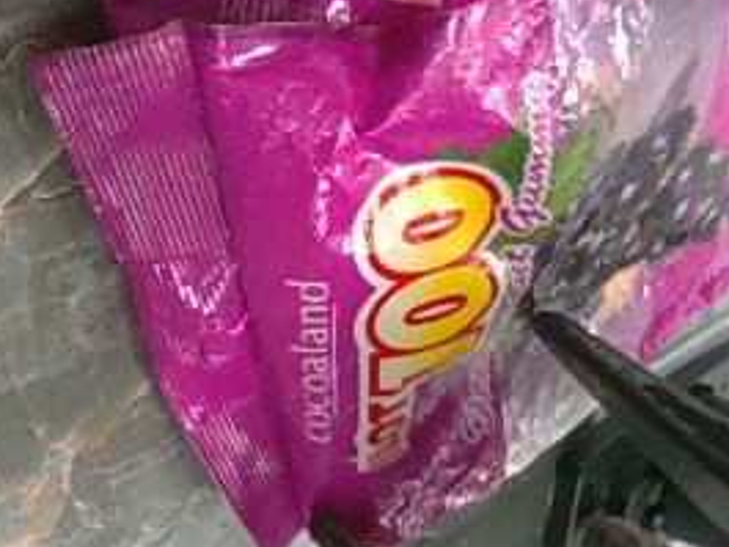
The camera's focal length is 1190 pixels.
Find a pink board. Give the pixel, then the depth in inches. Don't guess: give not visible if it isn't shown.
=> not visible
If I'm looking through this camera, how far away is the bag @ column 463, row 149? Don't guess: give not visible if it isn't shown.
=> 8.0 inches
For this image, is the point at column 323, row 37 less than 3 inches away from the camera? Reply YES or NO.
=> NO
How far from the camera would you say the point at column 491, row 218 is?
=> 8.5 inches
